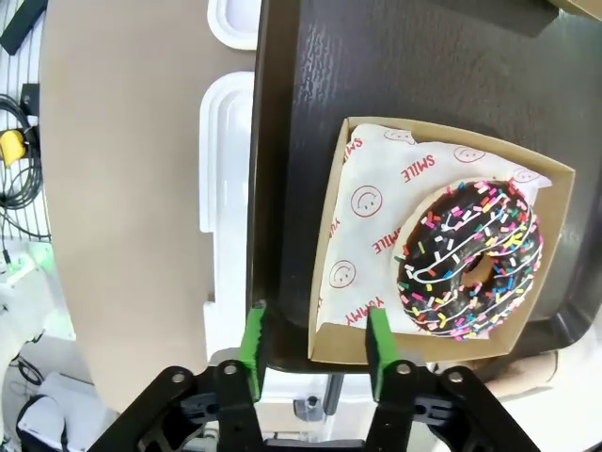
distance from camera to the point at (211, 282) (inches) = 17
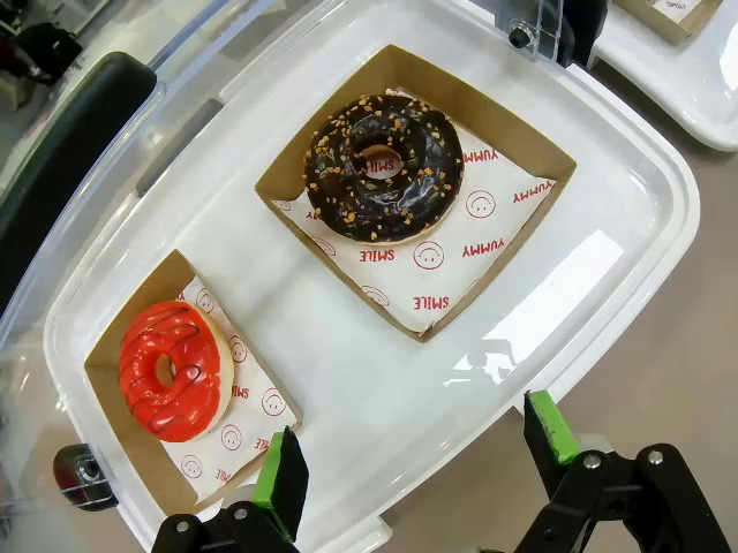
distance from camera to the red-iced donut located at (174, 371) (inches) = 10
